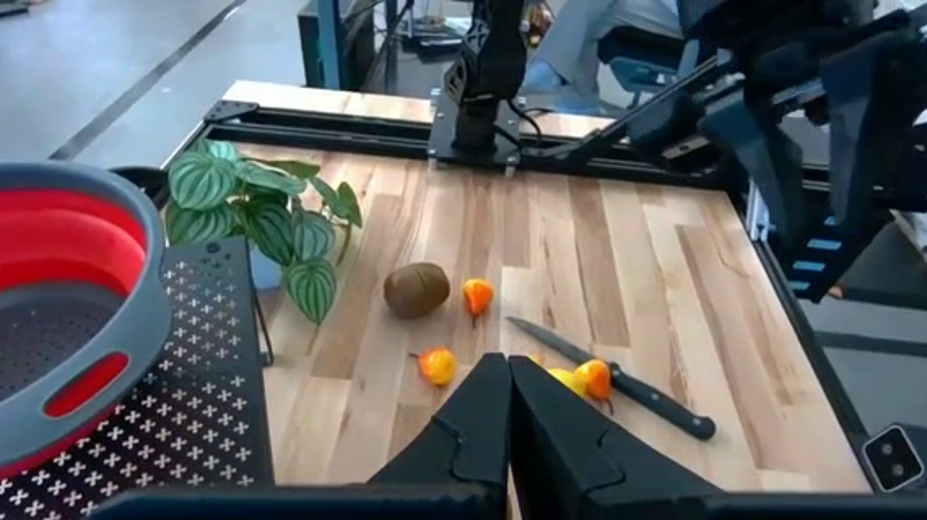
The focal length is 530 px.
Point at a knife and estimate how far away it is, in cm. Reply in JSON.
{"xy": [696, 424], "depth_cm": 45.6}
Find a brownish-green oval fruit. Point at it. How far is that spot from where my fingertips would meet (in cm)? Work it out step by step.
Where the fingertips would meet: at (509, 388), depth ≈ 11.0 cm
Brownish-green oval fruit: at (415, 283), depth ≈ 51.0 cm
Forward = object depth - fingertip depth = 51.0 - 11.0 = 40.0 cm
Right of the fingertips ≈ -5.3 cm
Down from the fingertips ≈ -3.2 cm
Straight-line distance = √(forward² + right² + down²) = √(40.0² + (-5.3)² + (-3.2)²) = 40.5 cm
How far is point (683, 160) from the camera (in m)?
0.340
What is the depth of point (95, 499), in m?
0.254
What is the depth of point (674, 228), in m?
0.675
